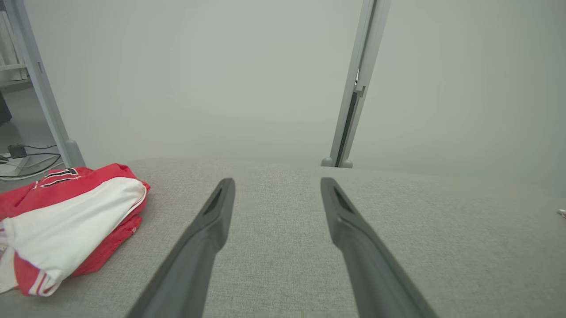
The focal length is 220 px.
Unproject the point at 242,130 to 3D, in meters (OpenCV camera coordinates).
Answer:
(-0.142, -0.137, 0.760)

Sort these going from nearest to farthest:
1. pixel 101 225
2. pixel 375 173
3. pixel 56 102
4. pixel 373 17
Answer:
pixel 101 225, pixel 375 173, pixel 373 17, pixel 56 102

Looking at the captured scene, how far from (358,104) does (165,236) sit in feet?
2.186

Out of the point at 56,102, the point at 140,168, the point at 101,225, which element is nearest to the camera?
the point at 101,225

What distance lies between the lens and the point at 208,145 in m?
0.789

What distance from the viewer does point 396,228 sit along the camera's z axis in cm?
31.1

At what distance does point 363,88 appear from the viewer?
689 mm

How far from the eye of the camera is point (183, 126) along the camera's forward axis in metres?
0.751

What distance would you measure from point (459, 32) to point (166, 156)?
3.387 feet

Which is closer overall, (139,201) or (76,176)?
(139,201)

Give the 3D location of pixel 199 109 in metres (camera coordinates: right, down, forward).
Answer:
(-0.281, -0.199, 0.723)

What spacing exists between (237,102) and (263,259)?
0.580 metres

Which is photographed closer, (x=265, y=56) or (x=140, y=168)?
(x=140, y=168)

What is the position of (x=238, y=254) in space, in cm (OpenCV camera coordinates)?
(-5.3, 10.1, 25.3)

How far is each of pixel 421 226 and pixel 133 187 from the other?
0.405 metres

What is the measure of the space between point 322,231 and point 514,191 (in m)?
0.504

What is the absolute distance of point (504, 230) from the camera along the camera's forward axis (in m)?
0.326

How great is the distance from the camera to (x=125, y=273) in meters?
0.224

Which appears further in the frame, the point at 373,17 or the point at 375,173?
the point at 373,17

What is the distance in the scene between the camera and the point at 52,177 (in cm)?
29.6

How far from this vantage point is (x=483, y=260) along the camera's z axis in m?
0.270

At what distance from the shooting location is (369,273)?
0.060m

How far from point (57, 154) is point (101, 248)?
139.6 cm
